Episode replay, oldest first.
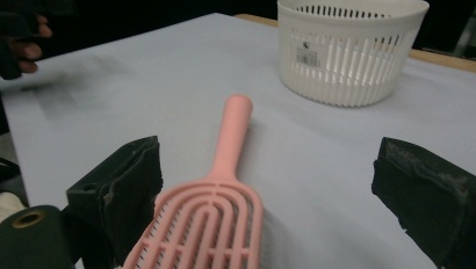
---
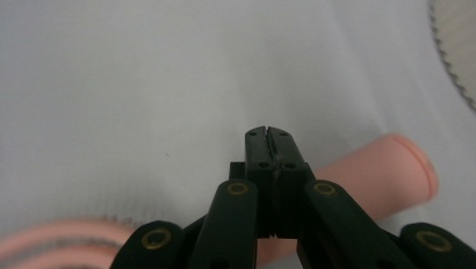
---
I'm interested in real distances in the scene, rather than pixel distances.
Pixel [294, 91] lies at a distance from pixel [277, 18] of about 5 centimeters.
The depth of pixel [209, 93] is 13 centimeters.
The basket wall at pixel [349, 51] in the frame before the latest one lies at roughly 25 centimeters from the camera.
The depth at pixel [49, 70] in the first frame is 45 centimeters.
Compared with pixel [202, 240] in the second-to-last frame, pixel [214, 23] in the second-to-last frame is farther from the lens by 47 centimeters.
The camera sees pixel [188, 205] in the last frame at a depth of 12 centimeters.
